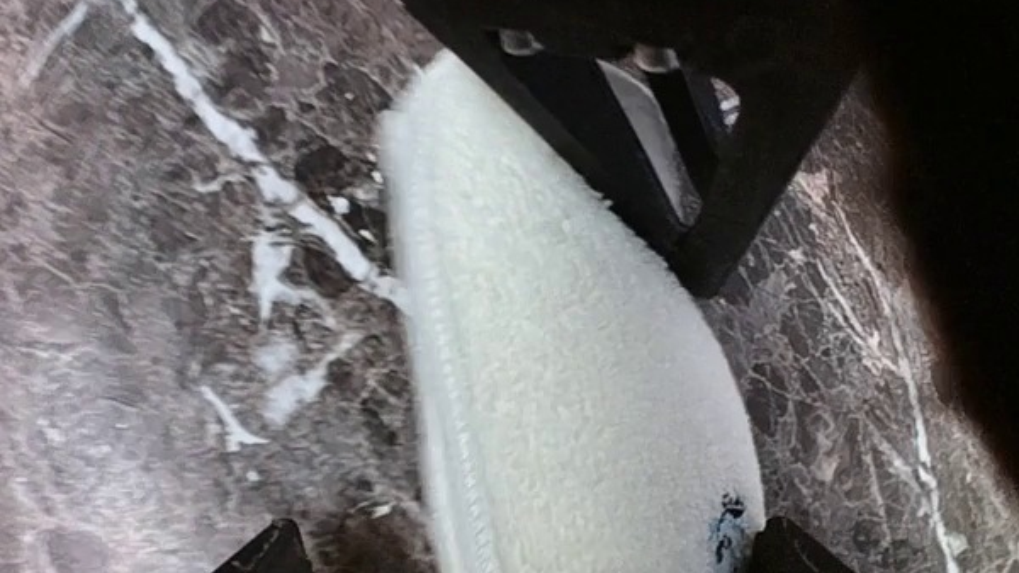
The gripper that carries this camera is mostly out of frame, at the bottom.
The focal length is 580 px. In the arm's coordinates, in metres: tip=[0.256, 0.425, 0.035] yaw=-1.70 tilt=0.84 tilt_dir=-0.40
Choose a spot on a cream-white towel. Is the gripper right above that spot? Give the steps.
Cream-white towel: at (595, 488)
Spot straight below the gripper: (529, 557)
Offset right in the picture ≈ 0.005 m
Offset up in the picture ≈ 0.013 m
Picture right, in the arm's axes = (cos(yaw), sin(yaw)) = (cos(-1.70), sin(-1.70)) = (-0.129, -0.992)
Picture up, in the arm's axes = (-sin(yaw), cos(yaw)) = (0.992, -0.129)
Move = offset right × picture right + offset up × picture up = 0.005 × (-0.129, -0.992) + 0.013 × (0.992, -0.129) = (0.012, -0.007) m
Goal = tip + move = (0.256, 0.425) + (0.012, -0.007) = (0.268, 0.418) m
Distance to move = √(0.012² + (-0.007)²) = 0.014 m
Lined up (within 0.02 m)? 0.014 < 0.02, so yes
